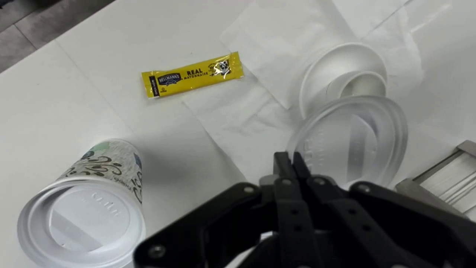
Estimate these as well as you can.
**Okay, the translucent cup lid at pixel (335, 141) versus the patterned paper cup at pixel (111, 163): which one's closer to the camera?**
The translucent cup lid

**Width of the yellow mayonnaise packet at pixel (193, 74) greater than 0.045 meters?**
No

**Longest visible extent of the yellow mayonnaise packet at pixel (193, 74) (m)?**
0.111 meters

